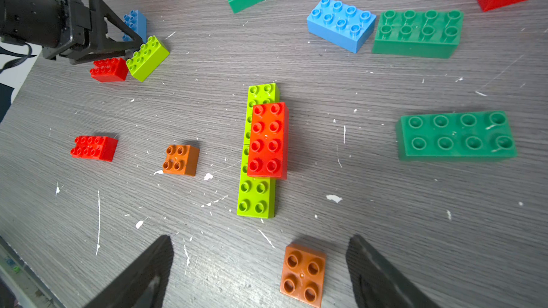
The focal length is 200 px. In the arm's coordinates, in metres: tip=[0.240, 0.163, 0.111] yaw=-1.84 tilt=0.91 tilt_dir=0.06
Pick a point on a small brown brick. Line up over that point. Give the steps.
Small brown brick: at (302, 273)
Going straight down, the gripper lands at: (306, 231)
Error right in the image ≈ -0.001 m
Error up in the image ≈ -0.026 m
Image right, in the arm's axes = (cos(yaw), sin(yaw)) = (cos(-1.84), sin(-1.84)) = (-0.266, -0.964)
Image up, in the arm's axes = (-sin(yaw), cos(yaw)) = (0.964, -0.266)
Move = error right × image right + error up × image up = -0.001 × (-0.266, -0.964) + (-0.026) × (0.964, -0.266) = (-0.025, 0.008) m
Target = tip + move = (0.240, 0.163) + (-0.025, 0.008) = (0.215, 0.171) m
Distance to move = √((-0.025)² + 0.008²) = 0.026 m
Lined up to begin with (within 0.02 m)? 0.026 ≥ 0.02, so no
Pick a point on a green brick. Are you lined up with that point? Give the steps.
Green brick: at (417, 34)
Going straight down, the gripper lands at: (306, 231)
Error right in the image ≈ 0.113 m
Error up in the image ≈ 0.154 m
Image right, in the arm's axes = (cos(yaw), sin(yaw)) = (cos(-1.84), sin(-1.84)) = (-0.266, -0.964)
Image up, in the arm's axes = (-sin(yaw), cos(yaw)) = (0.964, -0.266)
Move = error right × image right + error up × image up = 0.113 × (-0.266, -0.964) + 0.154 × (0.964, -0.266) = (0.118, -0.150) m
Target = tip + move = (0.240, 0.163) + (0.118, -0.150) = (0.358, 0.013) m
Distance to move = √(0.118² + (-0.150)²) = 0.191 m
Lined up (within 0.02 m)? 0.191 ≥ 0.02, so no
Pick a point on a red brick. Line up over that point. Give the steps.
Red brick: at (268, 140)
Going straight down, the gripper lands at: (306, 231)
Error right in the image ≈ -0.022 m
Error up in the image ≈ 0.070 m
Image right, in the arm's axes = (cos(yaw), sin(yaw)) = (cos(-1.84), sin(-1.84)) = (-0.266, -0.964)
Image up, in the arm's axes = (-sin(yaw), cos(yaw)) = (0.964, -0.266)
Move = error right × image right + error up × image up = -0.022 × (-0.266, -0.964) + 0.070 × (0.964, -0.266) = (0.073, 0.003) m
Target = tip + move = (0.240, 0.163) + (0.073, 0.003) = (0.313, 0.166) m
Distance to move = √(0.073² + 0.003²) = 0.073 m
Lined up to begin with (within 0.02 m)? 0.073 ≥ 0.02, so no
